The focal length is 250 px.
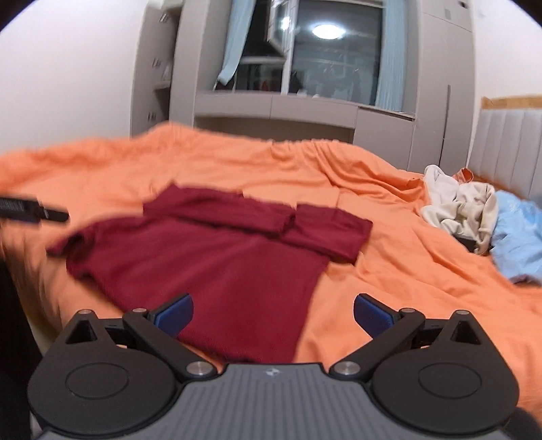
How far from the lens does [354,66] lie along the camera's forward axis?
221.2 cm

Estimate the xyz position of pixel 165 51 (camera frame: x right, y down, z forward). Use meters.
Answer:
(-1.117, -1.873, 1.885)

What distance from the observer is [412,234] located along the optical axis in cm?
47.7

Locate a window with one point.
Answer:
(321, 67)

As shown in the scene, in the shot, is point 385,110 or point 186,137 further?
point 385,110

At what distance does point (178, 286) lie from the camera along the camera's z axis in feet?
0.703

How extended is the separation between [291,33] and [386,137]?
62.50 inches

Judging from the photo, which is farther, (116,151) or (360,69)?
(360,69)

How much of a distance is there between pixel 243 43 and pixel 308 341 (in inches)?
105.36

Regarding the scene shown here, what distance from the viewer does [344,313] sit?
0.233 meters

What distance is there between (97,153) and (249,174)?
2.380 ft

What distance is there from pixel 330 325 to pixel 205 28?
249.7 cm

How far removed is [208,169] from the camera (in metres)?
0.982

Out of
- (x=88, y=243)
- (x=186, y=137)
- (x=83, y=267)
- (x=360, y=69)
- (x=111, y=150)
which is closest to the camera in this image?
(x=83, y=267)

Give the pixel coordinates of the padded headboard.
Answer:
(508, 149)

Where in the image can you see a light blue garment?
[518, 243]

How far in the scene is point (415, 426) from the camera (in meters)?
0.032

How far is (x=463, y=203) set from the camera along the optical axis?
1.887 feet

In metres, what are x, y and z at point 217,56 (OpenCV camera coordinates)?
(-0.562, -1.750, 1.970)

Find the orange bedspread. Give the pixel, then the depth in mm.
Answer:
(389,277), 337 mm

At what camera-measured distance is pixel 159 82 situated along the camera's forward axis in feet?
6.569
